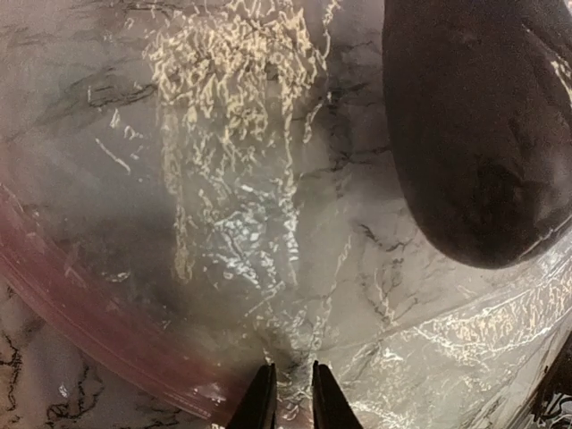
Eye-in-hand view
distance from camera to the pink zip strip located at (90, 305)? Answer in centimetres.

7.1 centimetres.

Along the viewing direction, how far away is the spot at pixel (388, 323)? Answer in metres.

0.120 metres.

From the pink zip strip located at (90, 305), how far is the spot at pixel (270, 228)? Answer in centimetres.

6.0 centimetres.

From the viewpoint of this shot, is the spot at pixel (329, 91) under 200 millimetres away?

Yes.

